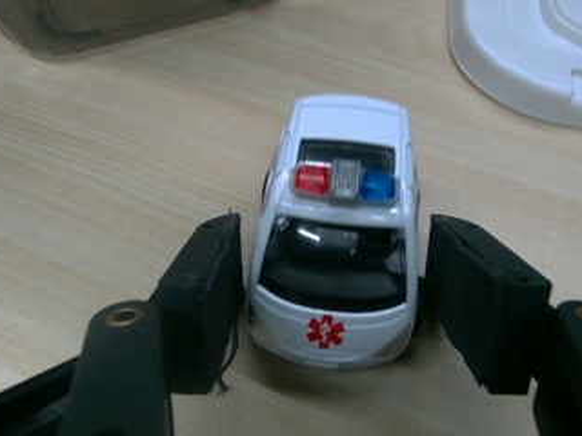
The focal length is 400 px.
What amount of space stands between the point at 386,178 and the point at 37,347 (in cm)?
9.9

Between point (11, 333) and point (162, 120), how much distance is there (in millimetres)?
82

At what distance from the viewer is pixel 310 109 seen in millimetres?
97

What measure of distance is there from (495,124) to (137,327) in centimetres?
13.6

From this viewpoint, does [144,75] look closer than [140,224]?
No

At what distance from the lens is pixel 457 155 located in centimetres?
13.4

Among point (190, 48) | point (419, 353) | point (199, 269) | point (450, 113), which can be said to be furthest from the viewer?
point (190, 48)

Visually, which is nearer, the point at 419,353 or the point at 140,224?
the point at 419,353

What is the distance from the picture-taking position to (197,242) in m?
0.08

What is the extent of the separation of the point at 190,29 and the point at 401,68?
0.09 m

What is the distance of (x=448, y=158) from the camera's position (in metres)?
0.13

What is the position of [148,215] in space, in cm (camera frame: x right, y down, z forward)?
(-4.5, -0.1, 12.5)

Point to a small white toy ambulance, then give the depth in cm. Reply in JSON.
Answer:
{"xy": [344, 153], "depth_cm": 8.9}

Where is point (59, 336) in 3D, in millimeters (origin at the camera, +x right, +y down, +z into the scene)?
(-62, 32, 106)

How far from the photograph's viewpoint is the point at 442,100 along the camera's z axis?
0.15 meters

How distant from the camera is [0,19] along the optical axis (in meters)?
0.15

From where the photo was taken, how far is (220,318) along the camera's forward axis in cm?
7.5

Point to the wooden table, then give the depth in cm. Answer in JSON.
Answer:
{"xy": [53, 182], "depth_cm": 13.3}

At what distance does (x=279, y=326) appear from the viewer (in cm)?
8.1
